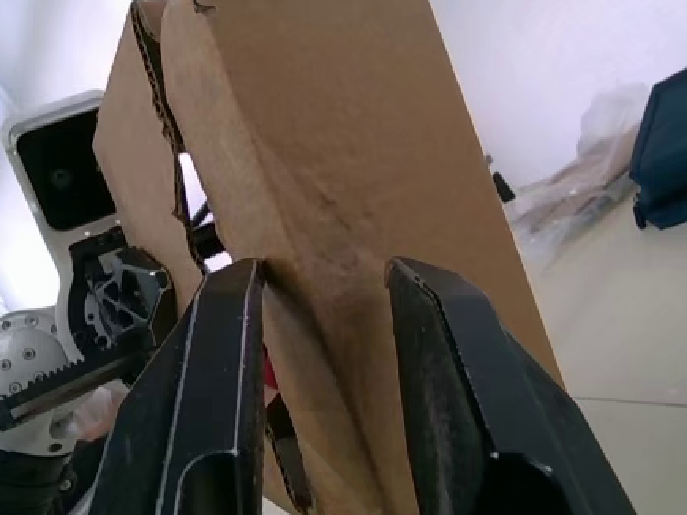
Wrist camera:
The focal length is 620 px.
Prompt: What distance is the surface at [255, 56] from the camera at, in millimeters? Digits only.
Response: 102

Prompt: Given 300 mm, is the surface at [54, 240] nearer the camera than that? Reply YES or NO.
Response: YES.

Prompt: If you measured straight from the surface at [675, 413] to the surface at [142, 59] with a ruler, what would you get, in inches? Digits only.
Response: 12.3

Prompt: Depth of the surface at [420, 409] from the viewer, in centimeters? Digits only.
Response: 8.0

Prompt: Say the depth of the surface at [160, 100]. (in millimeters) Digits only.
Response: 125

